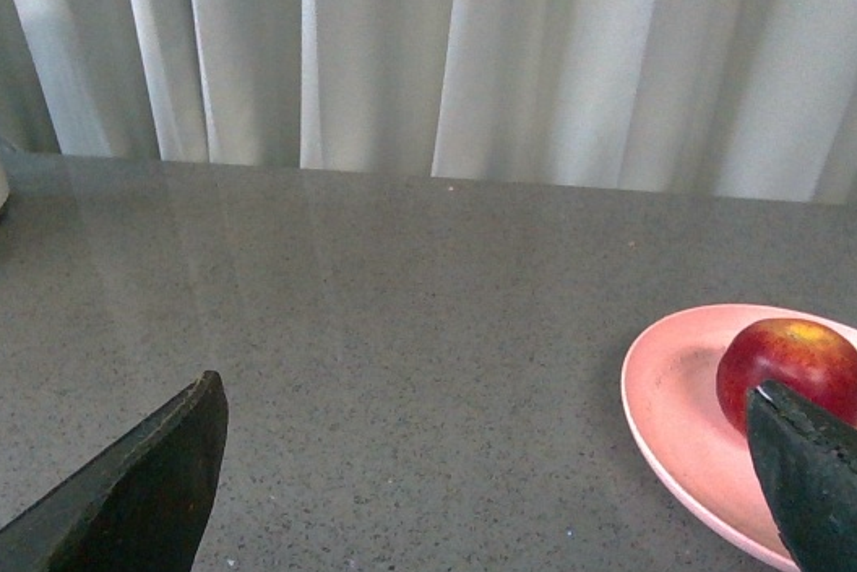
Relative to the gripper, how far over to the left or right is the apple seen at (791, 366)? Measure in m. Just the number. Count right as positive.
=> 0.204
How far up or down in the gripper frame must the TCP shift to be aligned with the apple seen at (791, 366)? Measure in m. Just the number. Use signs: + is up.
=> -0.166
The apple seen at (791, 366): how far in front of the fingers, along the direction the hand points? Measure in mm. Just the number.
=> 212
